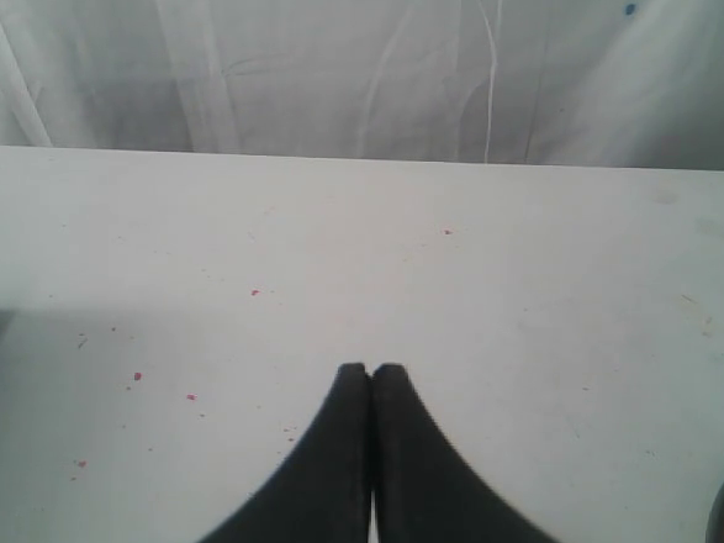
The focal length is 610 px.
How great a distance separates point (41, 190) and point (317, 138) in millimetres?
336

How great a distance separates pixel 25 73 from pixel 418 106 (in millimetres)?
484

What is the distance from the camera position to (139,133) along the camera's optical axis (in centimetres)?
79.6

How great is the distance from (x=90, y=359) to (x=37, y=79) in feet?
1.514

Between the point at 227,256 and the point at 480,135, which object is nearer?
the point at 227,256

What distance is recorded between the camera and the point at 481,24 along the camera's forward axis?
0.700m

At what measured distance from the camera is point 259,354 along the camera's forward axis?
0.449 metres

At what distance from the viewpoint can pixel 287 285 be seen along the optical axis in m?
0.513

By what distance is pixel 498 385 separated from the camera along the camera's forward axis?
425 millimetres

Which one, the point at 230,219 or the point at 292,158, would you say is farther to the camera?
the point at 292,158

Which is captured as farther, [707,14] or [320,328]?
[707,14]

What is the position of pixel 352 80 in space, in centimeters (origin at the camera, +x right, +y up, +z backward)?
(-1.2, 23.8, -75.0)

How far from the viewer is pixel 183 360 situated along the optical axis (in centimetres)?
44.5

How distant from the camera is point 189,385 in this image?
42.7 centimetres

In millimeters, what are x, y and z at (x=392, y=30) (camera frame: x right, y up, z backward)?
(36, 284, -707)

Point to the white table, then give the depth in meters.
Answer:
(137, 375), 0.434 meters

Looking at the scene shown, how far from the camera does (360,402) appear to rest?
9.9cm

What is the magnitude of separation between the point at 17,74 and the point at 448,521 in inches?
33.07
